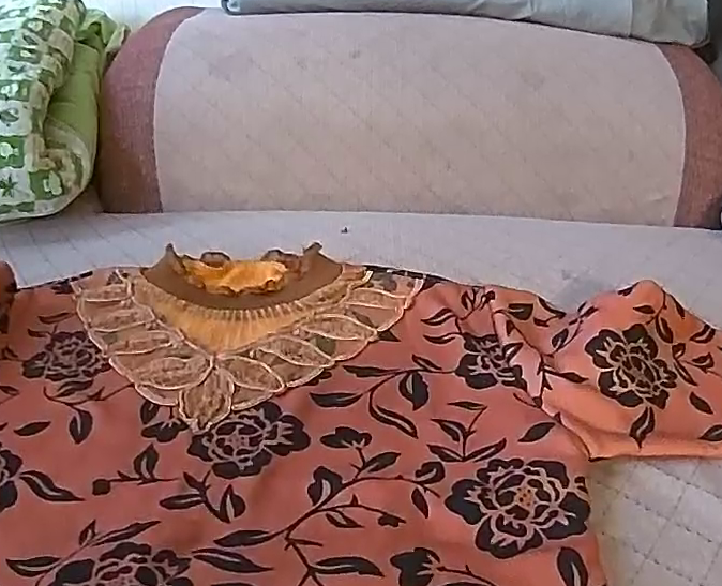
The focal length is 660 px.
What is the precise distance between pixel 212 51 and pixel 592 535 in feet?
2.517

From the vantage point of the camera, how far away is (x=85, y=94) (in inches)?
31.20

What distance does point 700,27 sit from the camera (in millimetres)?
913

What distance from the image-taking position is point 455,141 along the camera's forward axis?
0.839 meters

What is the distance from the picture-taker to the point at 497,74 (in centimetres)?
83.2

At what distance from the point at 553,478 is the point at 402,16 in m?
0.706

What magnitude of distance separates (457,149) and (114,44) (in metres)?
0.521

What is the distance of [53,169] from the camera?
728mm

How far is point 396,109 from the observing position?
83.4 centimetres

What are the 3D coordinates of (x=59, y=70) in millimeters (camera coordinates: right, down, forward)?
(-387, -303, 767)

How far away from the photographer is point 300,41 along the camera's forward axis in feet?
2.731

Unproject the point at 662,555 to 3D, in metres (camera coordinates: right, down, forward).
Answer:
(0.150, 0.124, 0.282)

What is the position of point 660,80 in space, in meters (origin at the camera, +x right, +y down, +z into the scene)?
(0.416, -0.314, 0.837)

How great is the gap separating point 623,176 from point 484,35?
0.869ft

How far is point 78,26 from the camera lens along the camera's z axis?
838 millimetres

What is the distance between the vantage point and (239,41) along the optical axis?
835 mm

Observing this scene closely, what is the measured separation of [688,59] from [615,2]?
138 millimetres

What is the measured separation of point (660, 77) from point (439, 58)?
1.036 ft
